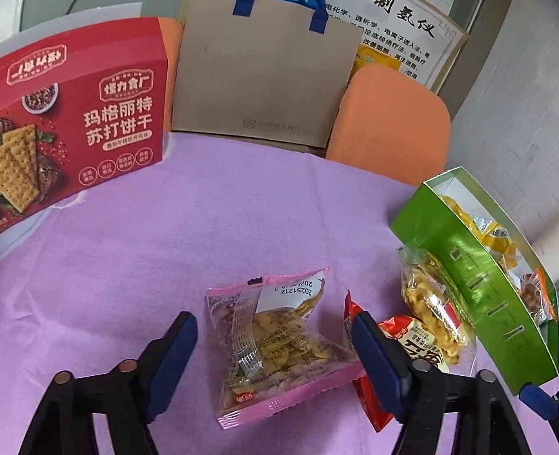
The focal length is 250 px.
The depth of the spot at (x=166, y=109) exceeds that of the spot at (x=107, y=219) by 36 cm.
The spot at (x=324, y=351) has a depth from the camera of 11 cm.
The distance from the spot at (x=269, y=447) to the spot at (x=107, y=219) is 20 cm.
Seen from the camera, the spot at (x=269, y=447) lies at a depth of 10 cm.
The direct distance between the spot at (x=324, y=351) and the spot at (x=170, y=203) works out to 16 cm.
